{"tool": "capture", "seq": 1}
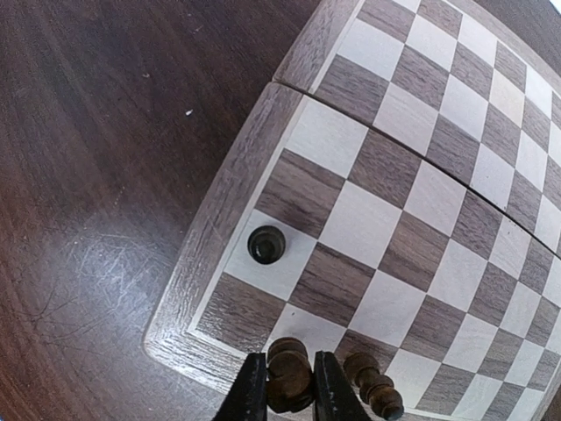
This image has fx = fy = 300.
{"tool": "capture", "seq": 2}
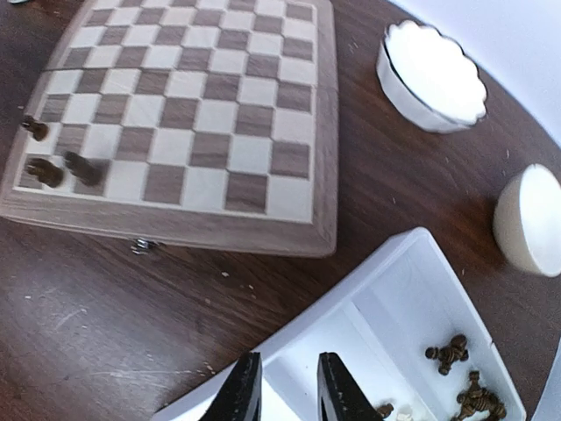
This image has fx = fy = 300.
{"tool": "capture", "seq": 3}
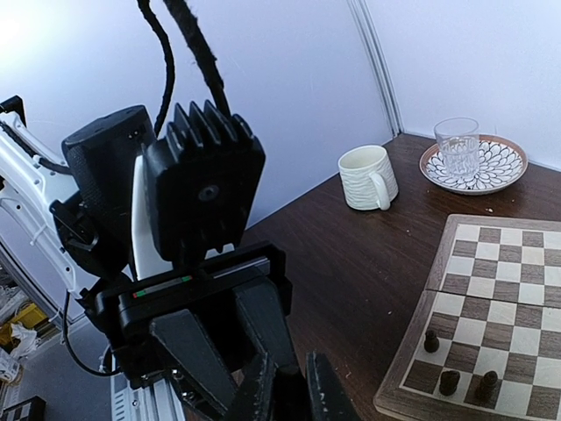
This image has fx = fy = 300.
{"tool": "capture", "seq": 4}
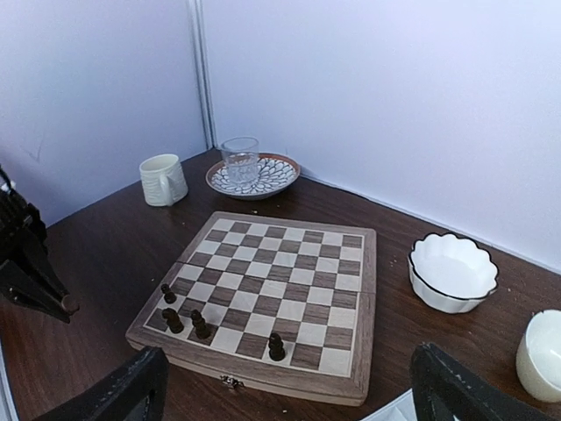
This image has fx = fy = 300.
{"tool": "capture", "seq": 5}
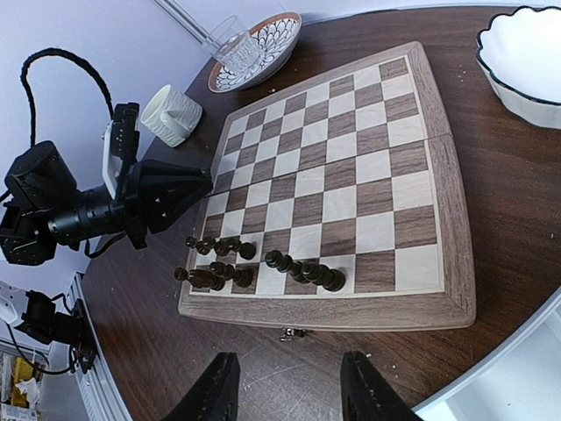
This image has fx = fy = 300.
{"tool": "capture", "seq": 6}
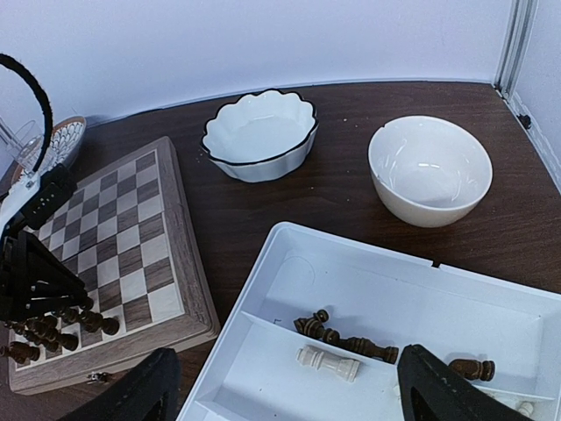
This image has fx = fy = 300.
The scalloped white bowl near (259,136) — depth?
37.5 cm
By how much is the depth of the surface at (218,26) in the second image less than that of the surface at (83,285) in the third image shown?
8.5 cm
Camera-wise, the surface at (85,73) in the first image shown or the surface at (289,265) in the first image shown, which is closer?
The surface at (289,265) in the first image shown
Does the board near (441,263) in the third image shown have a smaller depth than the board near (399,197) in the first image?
No
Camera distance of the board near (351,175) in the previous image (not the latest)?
24.8 cm
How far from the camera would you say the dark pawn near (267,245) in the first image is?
11.4 cm
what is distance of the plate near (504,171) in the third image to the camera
42.9 cm
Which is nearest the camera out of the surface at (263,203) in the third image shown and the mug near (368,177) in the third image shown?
The mug near (368,177) in the third image shown
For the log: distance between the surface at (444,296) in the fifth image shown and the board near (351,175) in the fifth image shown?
12.6 cm
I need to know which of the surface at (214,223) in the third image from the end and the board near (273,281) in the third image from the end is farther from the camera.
The surface at (214,223) in the third image from the end
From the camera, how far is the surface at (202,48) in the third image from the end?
77.0 cm
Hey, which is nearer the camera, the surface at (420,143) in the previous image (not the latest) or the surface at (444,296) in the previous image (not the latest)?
The surface at (444,296) in the previous image (not the latest)
